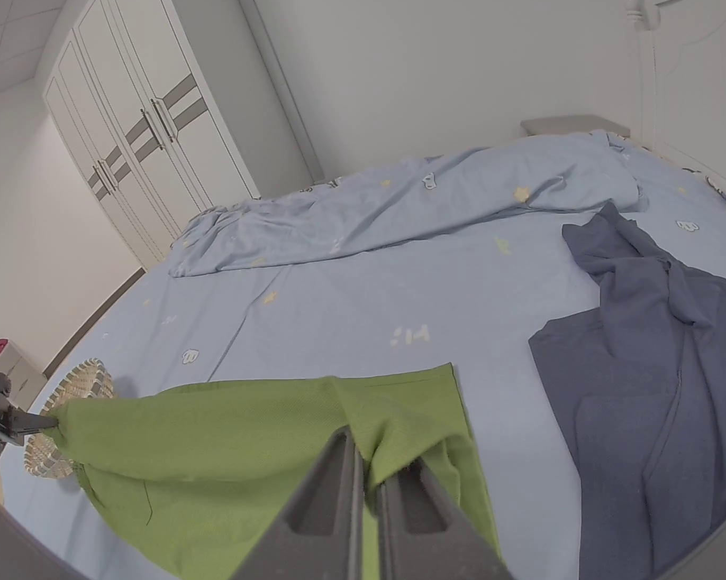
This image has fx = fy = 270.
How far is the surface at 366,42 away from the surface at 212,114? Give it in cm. approx 79.3 centimetres
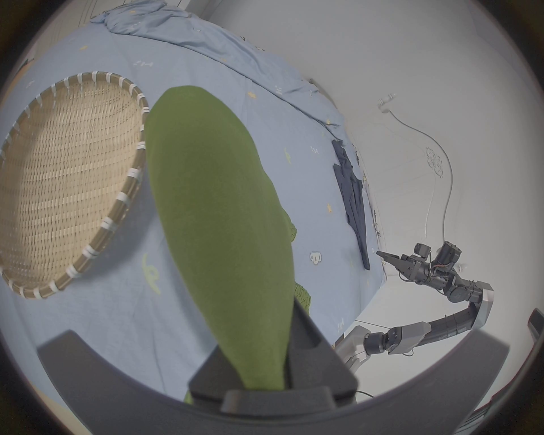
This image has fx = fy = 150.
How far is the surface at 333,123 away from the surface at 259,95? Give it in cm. approx 53.8 centimetres
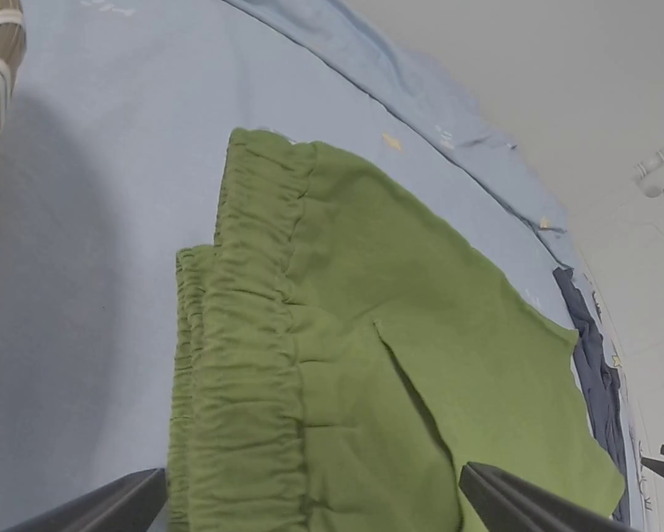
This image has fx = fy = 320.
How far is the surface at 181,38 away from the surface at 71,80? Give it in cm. approx 13.1 centimetres
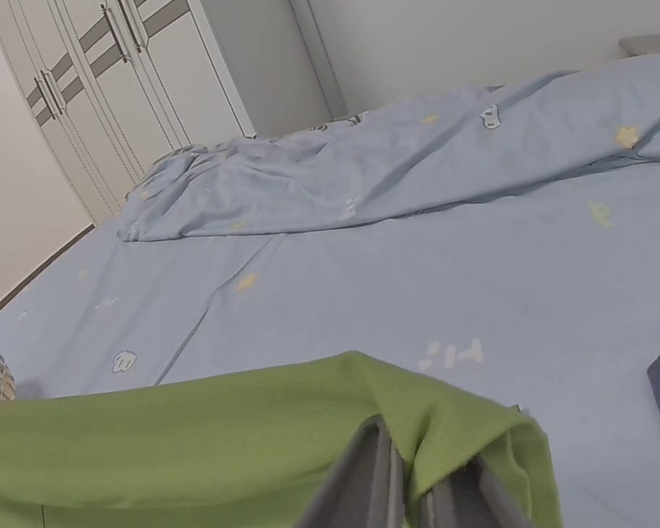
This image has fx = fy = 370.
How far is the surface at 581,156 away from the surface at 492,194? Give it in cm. approx 12.6 centimetres
